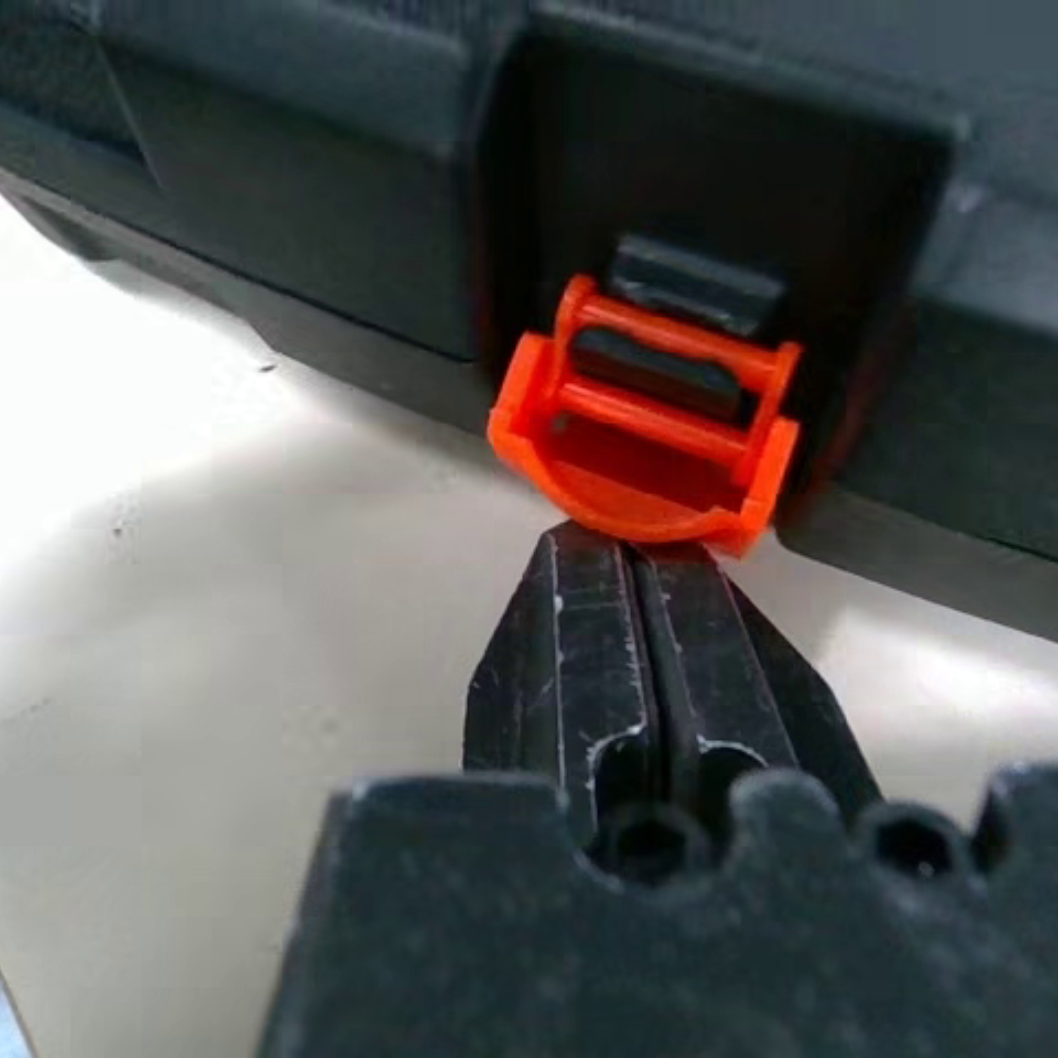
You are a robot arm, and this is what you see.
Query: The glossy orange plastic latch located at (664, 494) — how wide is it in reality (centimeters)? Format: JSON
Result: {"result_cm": 2.6}
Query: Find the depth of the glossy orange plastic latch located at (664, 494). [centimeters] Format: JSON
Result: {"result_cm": 8.6}
